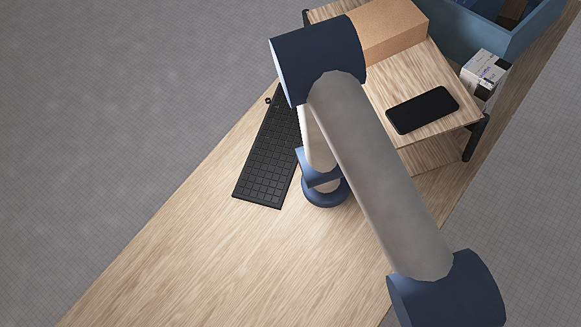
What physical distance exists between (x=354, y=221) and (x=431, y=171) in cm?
22.4

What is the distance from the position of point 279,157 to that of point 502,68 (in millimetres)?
540

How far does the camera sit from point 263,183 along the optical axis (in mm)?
1046

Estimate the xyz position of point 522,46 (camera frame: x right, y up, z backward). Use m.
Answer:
(0.591, 0.299, -1.084)

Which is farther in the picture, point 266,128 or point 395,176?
point 266,128

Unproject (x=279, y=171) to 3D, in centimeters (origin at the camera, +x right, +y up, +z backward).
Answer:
(-2.7, -2.0, -105.6)

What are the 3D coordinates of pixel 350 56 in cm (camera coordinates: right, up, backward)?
(7.1, 12.7, -50.5)

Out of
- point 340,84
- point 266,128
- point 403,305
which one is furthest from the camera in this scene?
point 266,128

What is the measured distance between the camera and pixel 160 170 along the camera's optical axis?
2.050 metres

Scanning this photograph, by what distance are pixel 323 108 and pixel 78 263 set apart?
1.763 metres

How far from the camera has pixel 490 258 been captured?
1646mm

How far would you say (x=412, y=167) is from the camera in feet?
3.344

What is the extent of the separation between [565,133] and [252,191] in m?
1.522

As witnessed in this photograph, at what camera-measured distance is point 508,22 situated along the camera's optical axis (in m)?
1.133

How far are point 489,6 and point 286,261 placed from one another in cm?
92.6

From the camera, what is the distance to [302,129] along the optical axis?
28.06 inches

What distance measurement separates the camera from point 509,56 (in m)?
1.052

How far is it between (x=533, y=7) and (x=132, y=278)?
50.74 inches

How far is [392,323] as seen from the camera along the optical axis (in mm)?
1588

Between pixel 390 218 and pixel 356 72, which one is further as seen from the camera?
pixel 356 72

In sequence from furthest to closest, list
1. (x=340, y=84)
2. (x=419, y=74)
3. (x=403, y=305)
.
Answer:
(x=419, y=74) > (x=340, y=84) > (x=403, y=305)

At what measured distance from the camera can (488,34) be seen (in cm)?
100.2
